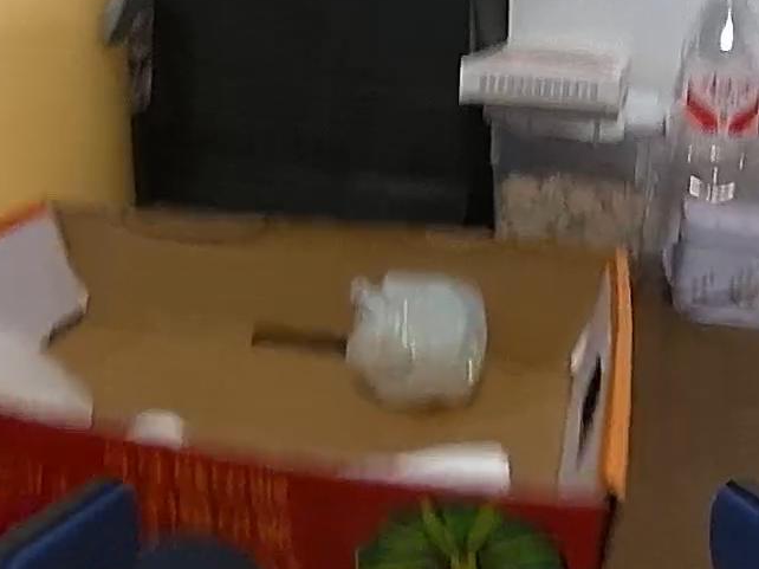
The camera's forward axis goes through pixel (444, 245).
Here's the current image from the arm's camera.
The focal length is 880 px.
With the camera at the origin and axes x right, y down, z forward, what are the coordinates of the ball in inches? (-0.2, 1.0, 15.2)
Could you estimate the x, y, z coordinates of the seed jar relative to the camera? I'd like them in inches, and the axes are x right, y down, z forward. (3.5, -2.1, 21.8)
